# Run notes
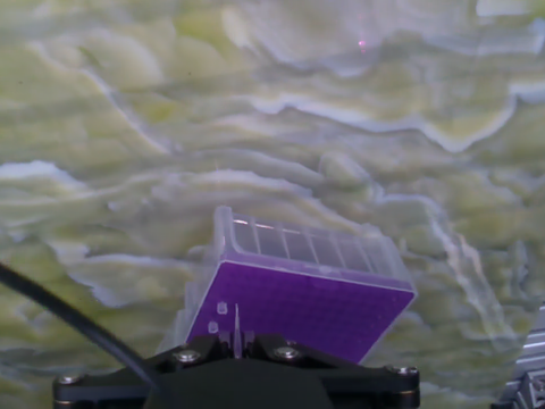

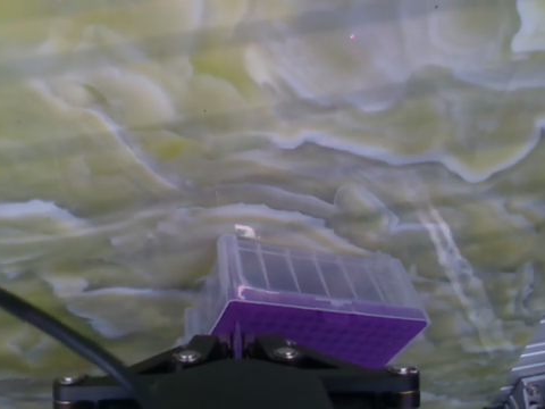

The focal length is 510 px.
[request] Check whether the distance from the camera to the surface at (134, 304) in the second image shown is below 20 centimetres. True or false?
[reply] false
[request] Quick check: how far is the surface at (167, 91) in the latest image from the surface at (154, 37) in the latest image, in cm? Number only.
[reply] 2.5
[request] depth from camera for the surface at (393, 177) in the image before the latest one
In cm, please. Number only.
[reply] 30.3
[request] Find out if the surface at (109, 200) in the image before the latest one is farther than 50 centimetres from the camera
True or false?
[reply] false
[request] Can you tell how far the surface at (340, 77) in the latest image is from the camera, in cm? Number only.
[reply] 22.3
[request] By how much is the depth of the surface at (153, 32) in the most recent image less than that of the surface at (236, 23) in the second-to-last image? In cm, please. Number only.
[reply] 3.4
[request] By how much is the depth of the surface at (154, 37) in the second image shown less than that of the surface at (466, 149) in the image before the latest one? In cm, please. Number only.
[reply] 10.0
